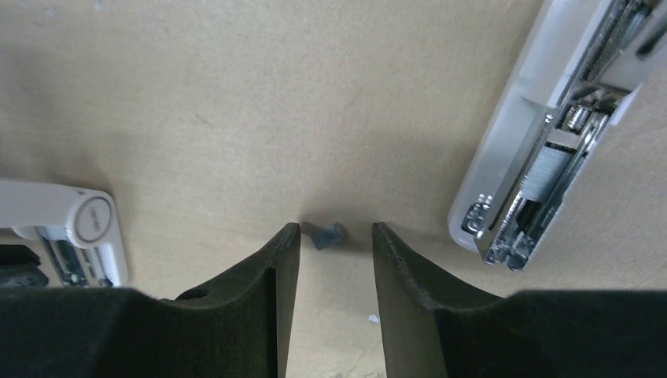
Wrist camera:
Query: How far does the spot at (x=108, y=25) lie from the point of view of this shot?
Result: 127 millimeters.
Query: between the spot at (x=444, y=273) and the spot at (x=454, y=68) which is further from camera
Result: The spot at (x=454, y=68).
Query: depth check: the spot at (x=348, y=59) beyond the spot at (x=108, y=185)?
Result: No.
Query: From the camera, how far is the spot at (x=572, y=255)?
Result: 147 millimeters.
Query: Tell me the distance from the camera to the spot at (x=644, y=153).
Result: 126 millimeters.
